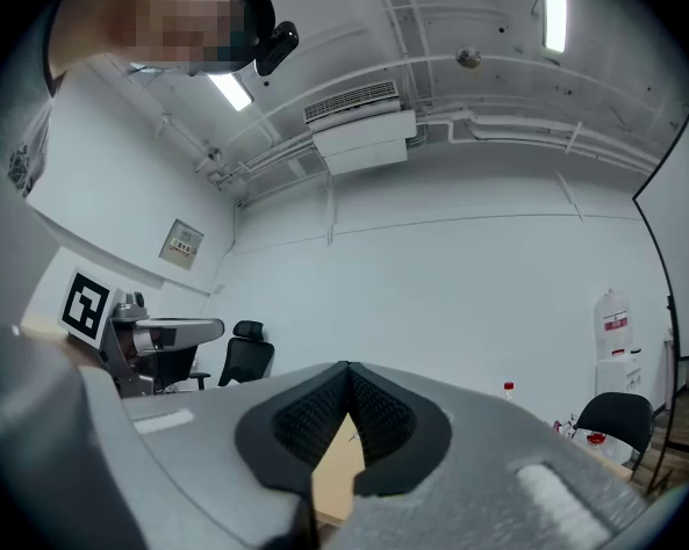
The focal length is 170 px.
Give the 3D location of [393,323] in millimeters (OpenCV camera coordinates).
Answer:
(345, 342, 1194)

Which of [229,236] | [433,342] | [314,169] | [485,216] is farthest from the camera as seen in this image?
[229,236]

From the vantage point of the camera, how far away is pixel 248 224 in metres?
2.430

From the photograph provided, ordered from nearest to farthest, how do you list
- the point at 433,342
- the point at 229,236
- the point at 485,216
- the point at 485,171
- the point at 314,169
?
the point at 433,342, the point at 485,216, the point at 485,171, the point at 314,169, the point at 229,236

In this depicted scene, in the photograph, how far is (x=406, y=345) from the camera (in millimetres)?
1107

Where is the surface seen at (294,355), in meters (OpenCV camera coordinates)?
(-0.428, 0.686, 1.394)

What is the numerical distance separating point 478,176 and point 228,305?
122.43 inches

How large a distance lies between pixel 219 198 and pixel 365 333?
8.812ft

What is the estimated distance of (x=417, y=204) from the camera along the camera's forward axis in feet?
4.802

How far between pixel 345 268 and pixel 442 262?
77.8 cm

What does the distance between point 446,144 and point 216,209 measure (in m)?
3.105

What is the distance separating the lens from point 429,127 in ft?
4.774

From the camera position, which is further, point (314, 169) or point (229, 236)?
point (229, 236)

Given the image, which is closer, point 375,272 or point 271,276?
point 375,272

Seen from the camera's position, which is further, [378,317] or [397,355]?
[378,317]

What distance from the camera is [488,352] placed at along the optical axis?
880 mm

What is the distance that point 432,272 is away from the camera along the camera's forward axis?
1210 mm

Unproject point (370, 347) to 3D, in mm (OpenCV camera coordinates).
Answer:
(181, 520, 1194)

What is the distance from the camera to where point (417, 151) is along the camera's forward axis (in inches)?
67.53

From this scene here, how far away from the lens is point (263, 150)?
6.028 ft

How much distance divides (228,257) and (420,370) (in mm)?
2664

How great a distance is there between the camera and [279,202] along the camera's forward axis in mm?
2301

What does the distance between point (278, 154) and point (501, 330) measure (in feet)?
8.689
